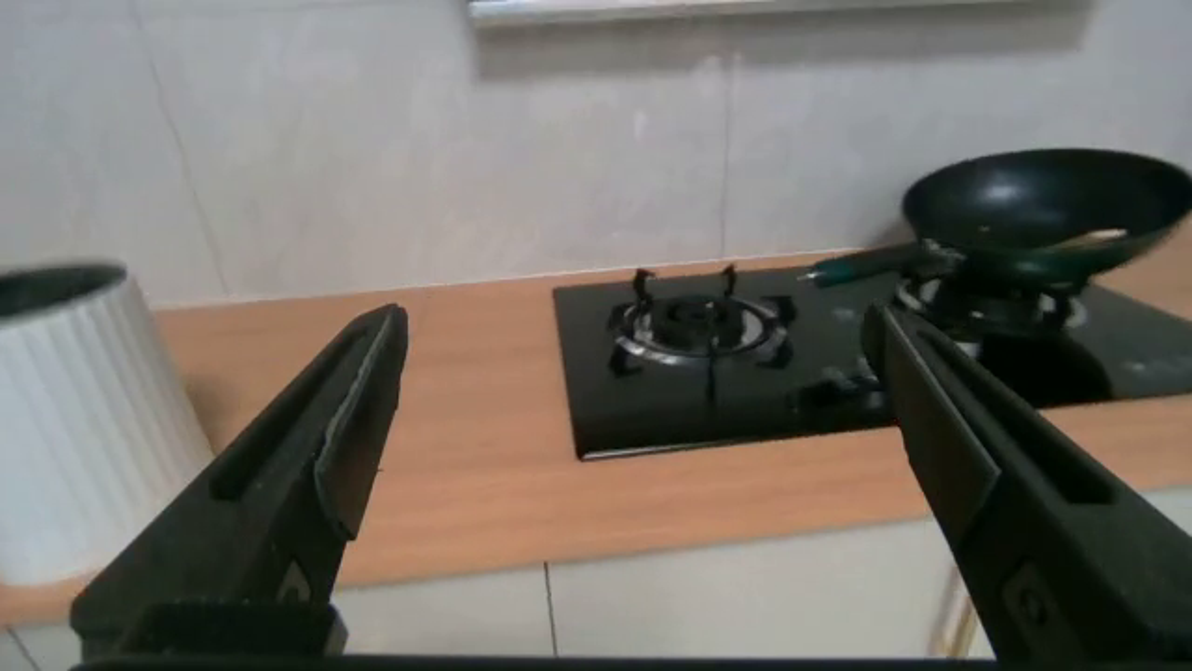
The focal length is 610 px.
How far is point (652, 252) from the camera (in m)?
1.037
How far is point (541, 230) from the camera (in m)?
0.994
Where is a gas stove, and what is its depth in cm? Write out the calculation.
Pixel: (714, 360)
Edges: (564, 371), (1149, 306)
Span in the image = sqrt((1149 - 564)^2 + (371 - 306)^2) = 589 px
True span ≈ 71.4 cm
Depth = focal length * true span / span in the image = 610 * 71.4 / 589 = 73.9 cm
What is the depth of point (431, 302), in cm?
87.3
